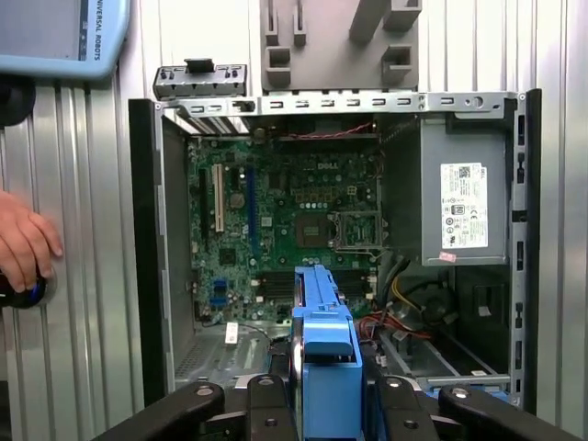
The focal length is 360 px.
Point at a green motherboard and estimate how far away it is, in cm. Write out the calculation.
Location: (278, 206)
Edges: (191, 229), (384, 228)
Apparent size = sqrt((384 - 191)^2 + (229 - 228)^2) = 193 px
Real size: about 24.4 cm
Distance = focal length * real size / apparent size = 360 * 24.4 / 193 = 45.5 cm
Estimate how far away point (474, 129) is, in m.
0.32
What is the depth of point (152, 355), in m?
0.32
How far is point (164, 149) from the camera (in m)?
0.33
